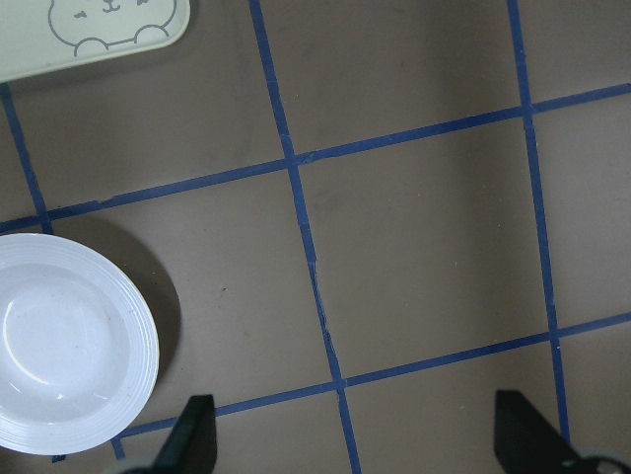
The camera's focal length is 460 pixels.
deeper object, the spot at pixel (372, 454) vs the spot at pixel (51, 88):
the spot at pixel (372, 454)
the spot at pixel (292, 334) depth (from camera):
0.48 metres
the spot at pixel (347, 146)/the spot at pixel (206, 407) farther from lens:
the spot at pixel (347, 146)
